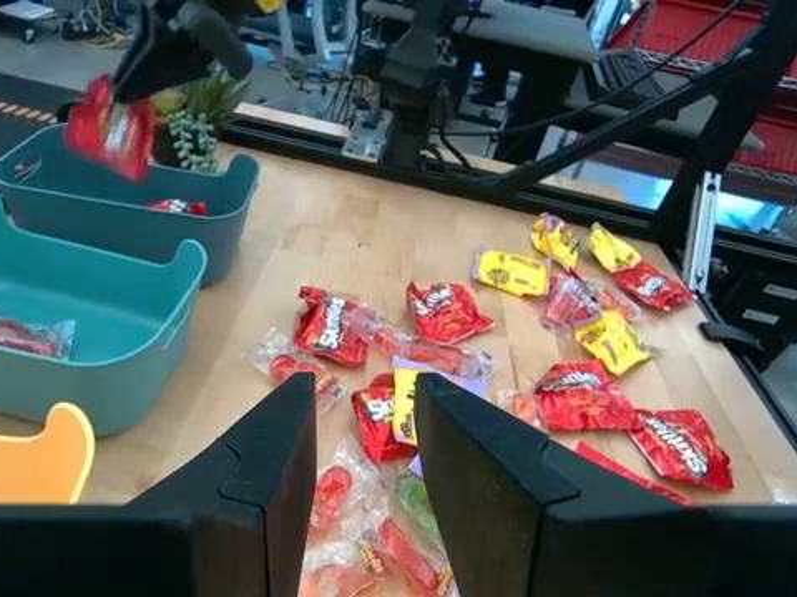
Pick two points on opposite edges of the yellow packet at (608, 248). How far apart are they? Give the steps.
Real size ≈ 6.2 cm
Endpoints: (591, 231), (628, 267)
Size in the image = √((628 − 591)² + (267 − 231)²) = 52 px
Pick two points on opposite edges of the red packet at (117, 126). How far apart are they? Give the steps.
Real size ≈ 6.3 cm
Endpoints: (78, 106), (151, 144)
Size in the image = √((151 − 78)² + (144 − 106)²) = 82 px
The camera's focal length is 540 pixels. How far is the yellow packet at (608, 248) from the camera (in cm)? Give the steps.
Depth = focal length × real size ÷ size in the image = 540 × 6.2 ÷ 52 = 64.4 cm
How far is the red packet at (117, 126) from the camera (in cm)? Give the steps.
Depth = focal length × real size ÷ size in the image = 540 × 6.3 ÷ 82 = 41.5 cm
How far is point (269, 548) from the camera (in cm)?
6.3
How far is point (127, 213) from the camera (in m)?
0.413
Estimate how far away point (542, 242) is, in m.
0.635
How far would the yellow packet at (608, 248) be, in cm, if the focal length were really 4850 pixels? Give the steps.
Depth = focal length × real size ÷ size in the image = 4850 × 6.2 ÷ 52 = 578.3 cm
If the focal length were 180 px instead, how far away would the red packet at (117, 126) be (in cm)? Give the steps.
Depth = focal length × real size ÷ size in the image = 180 × 6.3 ÷ 82 = 13.8 cm
